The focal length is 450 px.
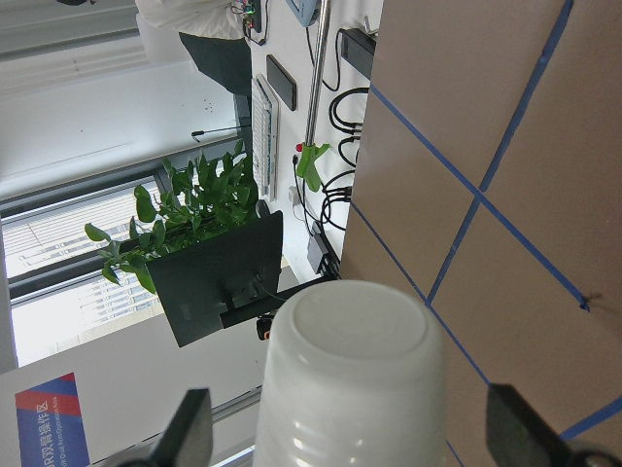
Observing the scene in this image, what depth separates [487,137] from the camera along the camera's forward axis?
47.5 cm

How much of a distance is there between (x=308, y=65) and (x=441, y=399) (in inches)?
36.05

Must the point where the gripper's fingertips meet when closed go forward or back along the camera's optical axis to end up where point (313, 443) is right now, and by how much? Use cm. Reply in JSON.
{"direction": "back", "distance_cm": 2.4}

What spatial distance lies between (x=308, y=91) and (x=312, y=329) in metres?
0.923

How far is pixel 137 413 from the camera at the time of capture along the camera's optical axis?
226.4cm

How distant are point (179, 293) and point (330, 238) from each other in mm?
384

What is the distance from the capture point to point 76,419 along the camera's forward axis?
2245 millimetres

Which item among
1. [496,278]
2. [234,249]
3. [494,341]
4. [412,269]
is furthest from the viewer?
[234,249]

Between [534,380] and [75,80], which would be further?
[75,80]

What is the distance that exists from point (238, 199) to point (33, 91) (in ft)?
5.414

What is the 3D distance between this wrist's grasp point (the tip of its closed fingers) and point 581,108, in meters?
0.336

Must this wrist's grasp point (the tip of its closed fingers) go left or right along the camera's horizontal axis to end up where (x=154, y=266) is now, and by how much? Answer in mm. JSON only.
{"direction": "left", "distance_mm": 341}

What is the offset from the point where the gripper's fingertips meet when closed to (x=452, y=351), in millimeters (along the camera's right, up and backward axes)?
(199, -121, -523)

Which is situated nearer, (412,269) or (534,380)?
(534,380)

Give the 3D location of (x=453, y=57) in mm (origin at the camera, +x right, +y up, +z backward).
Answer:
(149, 186, -480)

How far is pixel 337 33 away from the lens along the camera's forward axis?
787 millimetres

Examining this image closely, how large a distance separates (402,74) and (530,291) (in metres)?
0.299

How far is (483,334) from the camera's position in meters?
0.599

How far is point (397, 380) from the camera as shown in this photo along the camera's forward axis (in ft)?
0.435

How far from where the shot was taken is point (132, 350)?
247.8 cm

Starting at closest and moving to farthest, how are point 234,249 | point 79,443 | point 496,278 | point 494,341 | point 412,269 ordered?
point 496,278, point 494,341, point 412,269, point 234,249, point 79,443

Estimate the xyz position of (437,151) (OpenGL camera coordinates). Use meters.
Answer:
(0.153, 0.101, -0.556)

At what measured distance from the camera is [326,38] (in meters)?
0.771

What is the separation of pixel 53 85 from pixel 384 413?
3.719 metres

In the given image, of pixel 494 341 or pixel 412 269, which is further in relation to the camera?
pixel 412 269

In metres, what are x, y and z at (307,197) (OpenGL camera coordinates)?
(-0.015, 0.098, -1.220)

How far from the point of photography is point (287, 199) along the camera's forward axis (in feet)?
4.644
